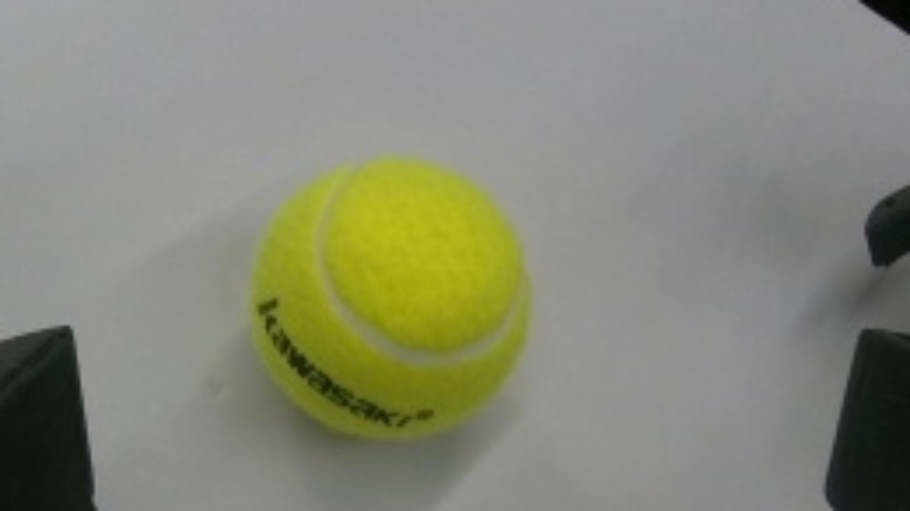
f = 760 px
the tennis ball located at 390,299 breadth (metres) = 0.060
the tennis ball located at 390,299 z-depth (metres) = 0.152
